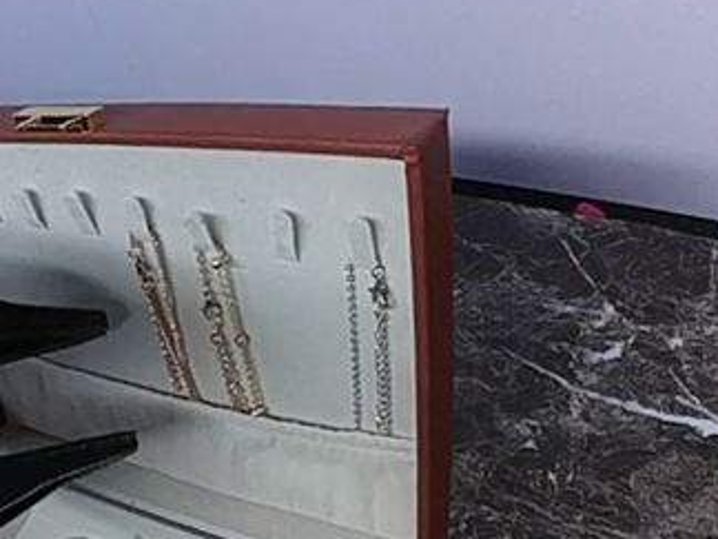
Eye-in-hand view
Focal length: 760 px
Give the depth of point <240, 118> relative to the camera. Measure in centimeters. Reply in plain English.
That's 21.1 cm.
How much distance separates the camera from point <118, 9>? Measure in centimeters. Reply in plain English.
That's 54.9 cm.
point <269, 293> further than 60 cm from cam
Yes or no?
No.
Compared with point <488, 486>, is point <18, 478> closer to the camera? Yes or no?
Yes.
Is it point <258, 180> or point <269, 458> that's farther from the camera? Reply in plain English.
That's point <269, 458>.
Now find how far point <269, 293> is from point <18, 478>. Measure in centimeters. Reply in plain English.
Best guess: 9.8 cm.
